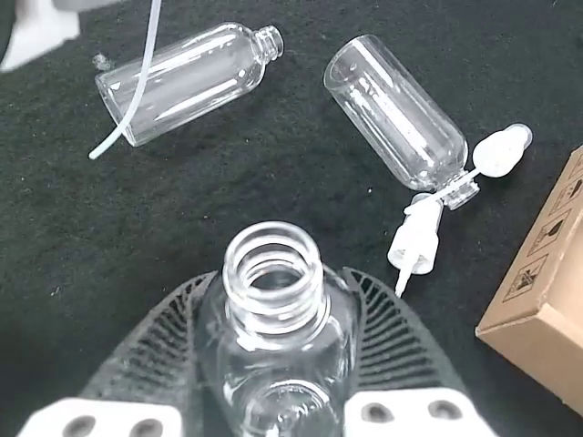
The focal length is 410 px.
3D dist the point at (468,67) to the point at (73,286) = 10.7 inches
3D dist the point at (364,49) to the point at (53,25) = 7.7 inches
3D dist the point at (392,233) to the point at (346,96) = 3.2 inches
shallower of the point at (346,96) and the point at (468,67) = The point at (346,96)
